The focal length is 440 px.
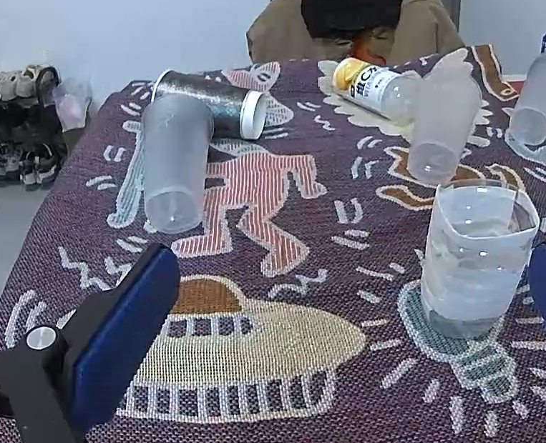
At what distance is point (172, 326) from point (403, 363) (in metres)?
0.172

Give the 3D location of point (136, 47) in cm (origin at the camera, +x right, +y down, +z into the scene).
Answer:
(-64.1, -74.3, 180.8)

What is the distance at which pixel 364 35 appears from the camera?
108.9 cm

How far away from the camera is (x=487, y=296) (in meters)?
0.256

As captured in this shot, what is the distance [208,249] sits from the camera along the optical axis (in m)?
0.403

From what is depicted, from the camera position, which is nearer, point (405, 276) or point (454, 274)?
point (454, 274)

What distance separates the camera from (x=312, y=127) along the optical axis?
585 mm

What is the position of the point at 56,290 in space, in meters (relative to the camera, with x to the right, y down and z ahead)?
(-0.188, 0.068, 0.348)

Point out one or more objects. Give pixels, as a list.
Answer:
- clear cup (478, 259)

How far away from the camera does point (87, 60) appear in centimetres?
181.8

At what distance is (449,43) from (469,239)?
920 millimetres

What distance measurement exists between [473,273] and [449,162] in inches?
8.35

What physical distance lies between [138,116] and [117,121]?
0.033m

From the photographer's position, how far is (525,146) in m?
0.494

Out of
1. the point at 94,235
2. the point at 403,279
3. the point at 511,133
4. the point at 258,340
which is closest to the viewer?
the point at 258,340

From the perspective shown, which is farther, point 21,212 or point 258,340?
point 21,212

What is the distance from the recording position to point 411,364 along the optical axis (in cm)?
28.7

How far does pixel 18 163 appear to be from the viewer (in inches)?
72.56
